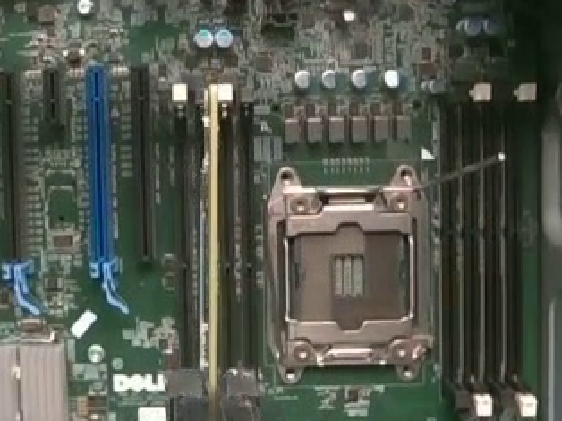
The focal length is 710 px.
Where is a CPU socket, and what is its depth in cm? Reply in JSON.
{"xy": [348, 248], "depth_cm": 33.0}
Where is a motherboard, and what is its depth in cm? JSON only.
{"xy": [145, 212], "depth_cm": 33.0}
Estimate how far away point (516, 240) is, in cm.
33.0
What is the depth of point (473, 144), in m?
0.329
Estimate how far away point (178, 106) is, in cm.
32.2
